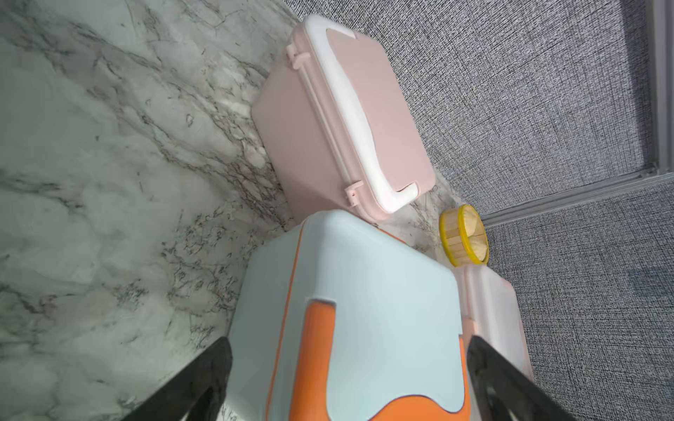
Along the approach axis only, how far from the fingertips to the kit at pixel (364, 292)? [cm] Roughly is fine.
7 cm
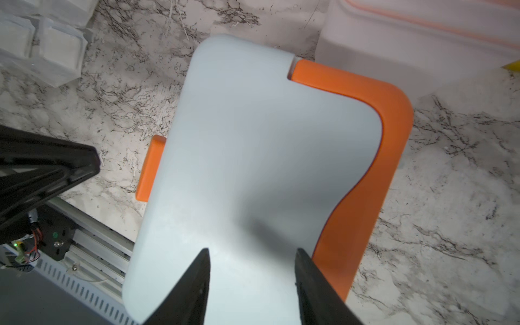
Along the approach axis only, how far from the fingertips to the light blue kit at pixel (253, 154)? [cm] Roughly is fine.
5 cm
